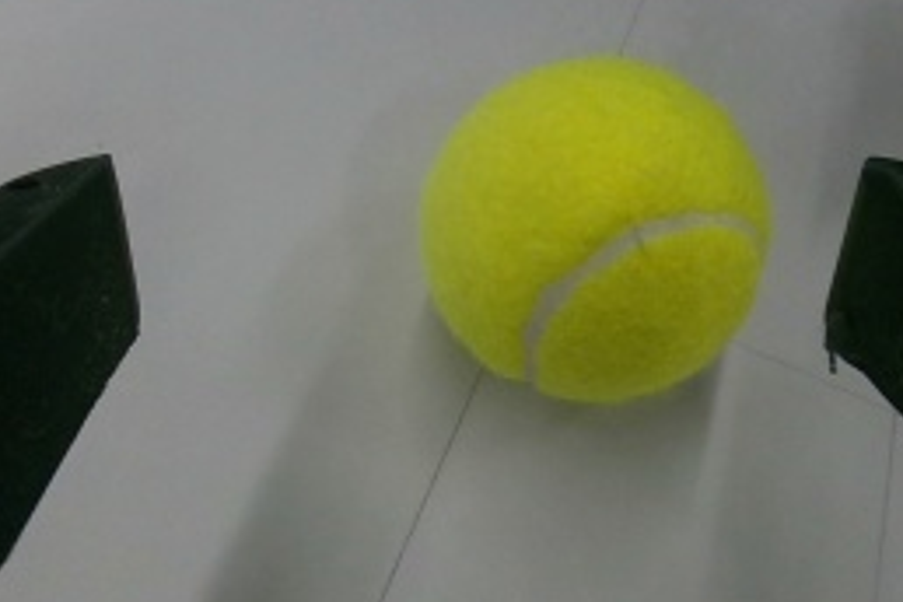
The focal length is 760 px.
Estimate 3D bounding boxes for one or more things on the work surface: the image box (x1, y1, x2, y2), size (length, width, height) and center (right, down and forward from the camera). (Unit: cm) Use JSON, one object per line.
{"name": "yellow tennis ball", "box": [420, 56, 770, 402], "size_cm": [5.6, 4.9, 6.5], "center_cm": [2.3, -0.5, 14.7]}

